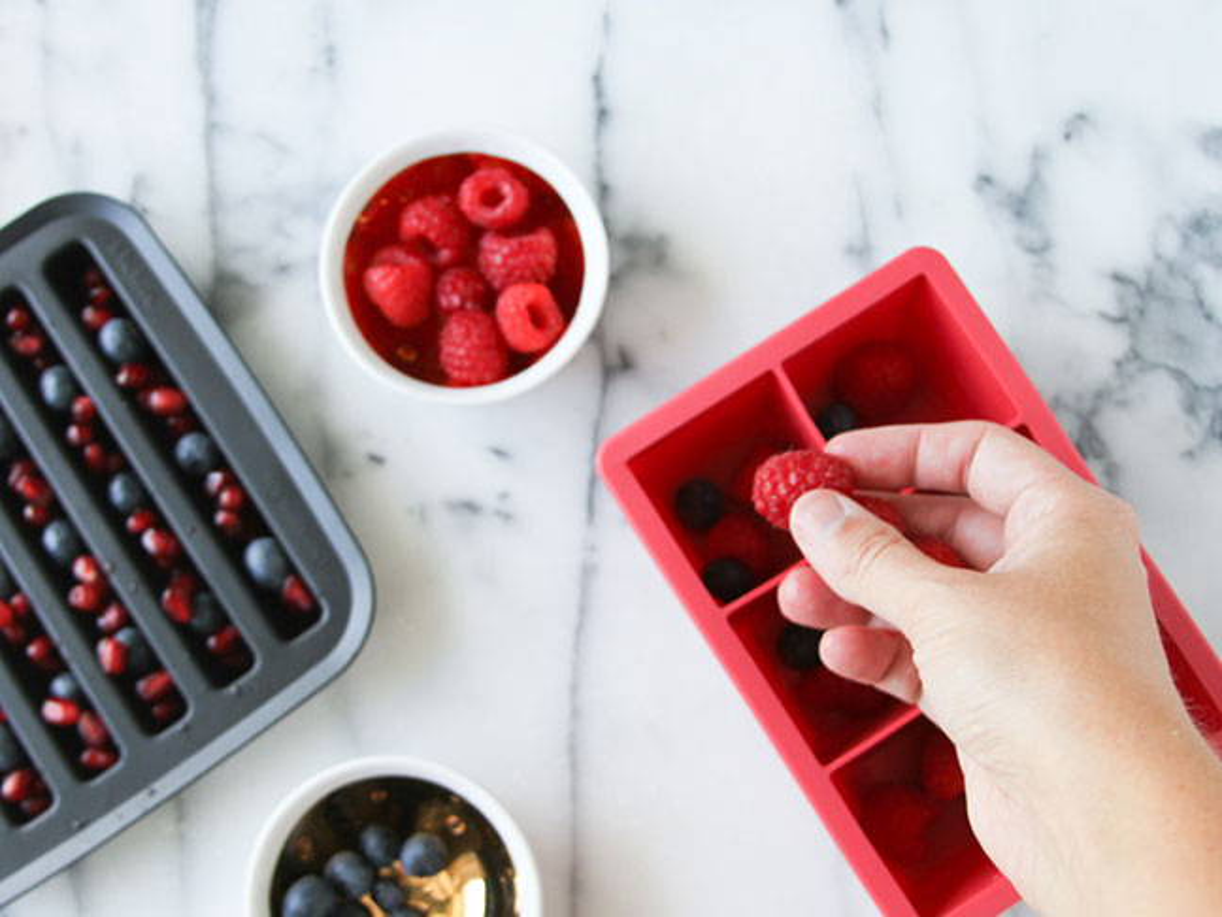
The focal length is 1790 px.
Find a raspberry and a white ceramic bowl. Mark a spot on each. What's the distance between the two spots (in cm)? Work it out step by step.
Raspberry: at (794, 482), depth ≈ 47.2 cm
White ceramic bowl: at (447, 148), depth ≈ 51.9 cm
Gap across the image ≈ 13.5 cm
Depth gap = 51.9 - 47.2 = 4.7 cm
Total distance = sqrt(gap across the image^2 + depth gap^2) = sqrt(13.5^2 + 4.7^2) = 14.3 cm
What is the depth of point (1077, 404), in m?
0.538
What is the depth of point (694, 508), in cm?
51.4
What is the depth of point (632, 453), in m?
0.488
